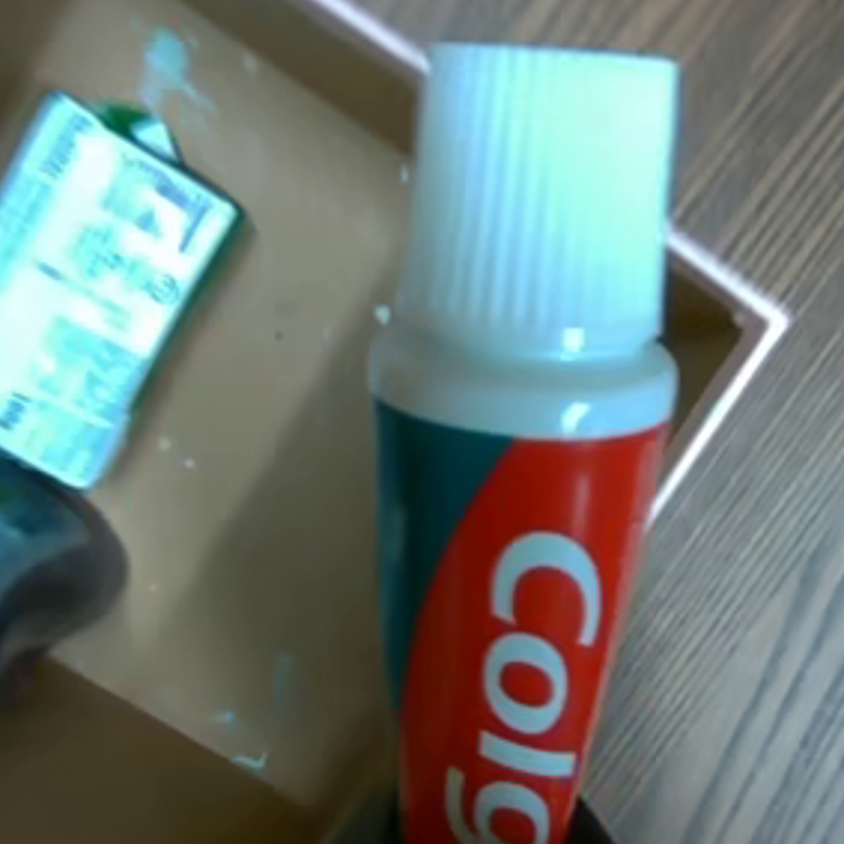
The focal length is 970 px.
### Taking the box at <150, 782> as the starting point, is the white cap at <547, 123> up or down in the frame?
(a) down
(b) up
(b) up

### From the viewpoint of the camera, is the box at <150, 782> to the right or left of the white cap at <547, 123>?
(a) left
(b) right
(a) left

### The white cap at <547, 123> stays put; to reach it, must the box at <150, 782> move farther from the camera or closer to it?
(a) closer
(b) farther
(a) closer

